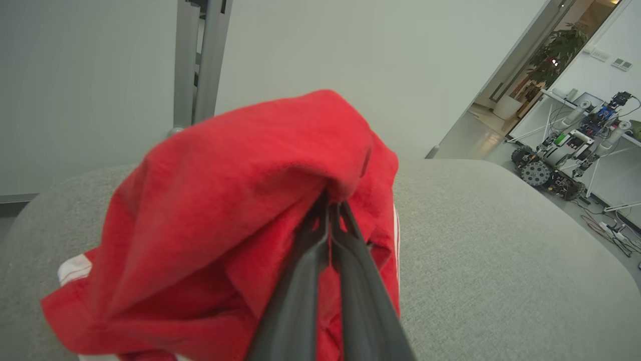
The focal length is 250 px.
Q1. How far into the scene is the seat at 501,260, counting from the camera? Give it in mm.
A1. About 333 mm from the camera.

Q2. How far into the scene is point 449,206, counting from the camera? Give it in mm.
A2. About 393 mm from the camera.

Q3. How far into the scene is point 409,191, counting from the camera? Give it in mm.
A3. About 383 mm from the camera.

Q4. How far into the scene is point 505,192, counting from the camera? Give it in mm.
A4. About 559 mm from the camera.

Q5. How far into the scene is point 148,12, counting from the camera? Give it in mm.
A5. About 360 mm from the camera.

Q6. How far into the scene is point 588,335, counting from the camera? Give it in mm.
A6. About 283 mm from the camera.

